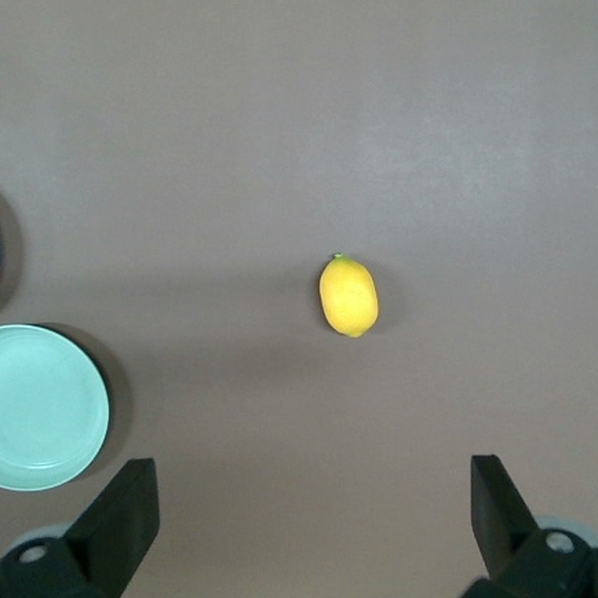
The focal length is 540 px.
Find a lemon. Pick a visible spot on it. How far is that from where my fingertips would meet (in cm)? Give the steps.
Where the fingertips would meet: at (315, 463), depth ≈ 16.4 cm
Lemon: at (349, 295), depth ≈ 56.4 cm
Ahead = object depth - fingertip depth = 56.4 - 16.4 = 40.0 cm
Right of the fingertips ≈ 0.9 cm
Down from the fingertips ≈ -3.2 cm
Total distance = √(ahead² + right² + down²) = √(40.0² + 0.9² + (-3.2)²) = 40.1 cm
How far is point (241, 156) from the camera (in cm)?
60.1
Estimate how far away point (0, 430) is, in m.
0.634
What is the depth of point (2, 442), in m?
0.636
